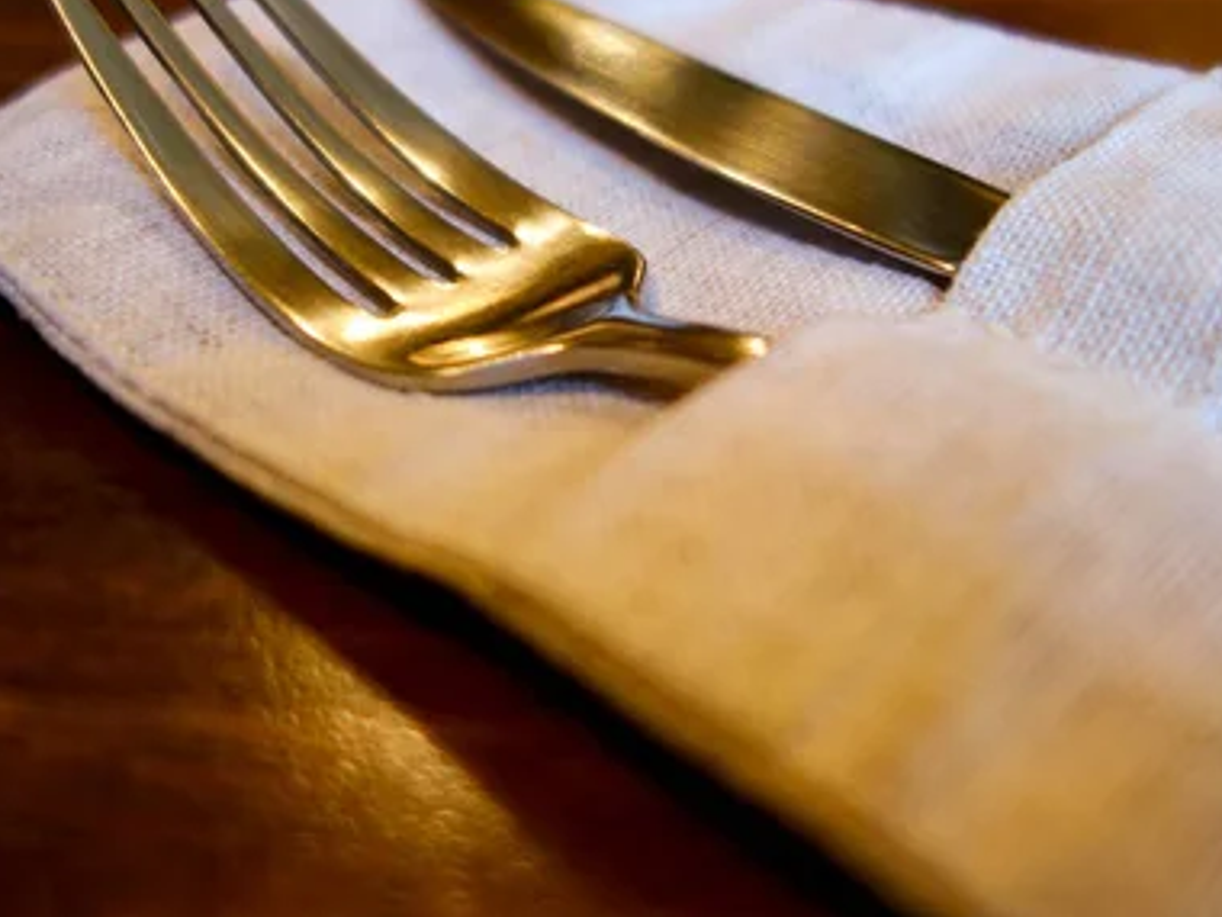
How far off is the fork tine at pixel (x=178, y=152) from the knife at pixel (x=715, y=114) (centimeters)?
5.4 centimeters.
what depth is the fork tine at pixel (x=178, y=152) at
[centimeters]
22.0 centimeters.
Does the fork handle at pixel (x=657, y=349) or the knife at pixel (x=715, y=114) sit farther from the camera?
The knife.
